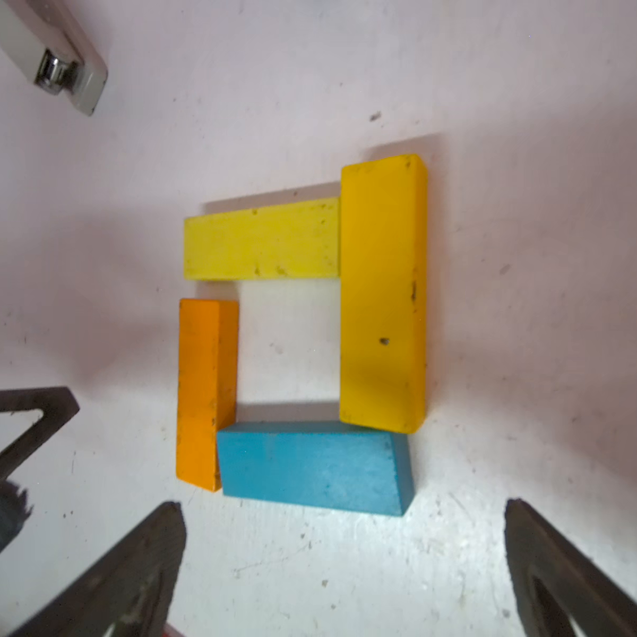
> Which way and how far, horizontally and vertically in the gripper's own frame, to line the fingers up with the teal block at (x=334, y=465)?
The in-plane displacement from the gripper axis to the teal block at (x=334, y=465) amounts to 0.008 meters left and 0.026 meters down.
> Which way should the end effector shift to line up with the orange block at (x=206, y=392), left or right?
To line up with the orange block at (x=206, y=392), the gripper must shift left.
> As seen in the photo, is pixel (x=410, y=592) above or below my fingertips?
In the photo, pixel (x=410, y=592) is below the fingertips.
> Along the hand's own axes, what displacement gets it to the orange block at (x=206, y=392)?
In the end effector's own frame, reaching the orange block at (x=206, y=392) takes a move of 0.073 meters left, 0.021 meters down and 0.079 meters forward.
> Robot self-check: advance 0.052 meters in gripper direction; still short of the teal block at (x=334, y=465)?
No
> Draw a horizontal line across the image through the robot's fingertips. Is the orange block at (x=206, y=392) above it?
Yes.
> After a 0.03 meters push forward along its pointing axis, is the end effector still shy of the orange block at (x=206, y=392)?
Yes
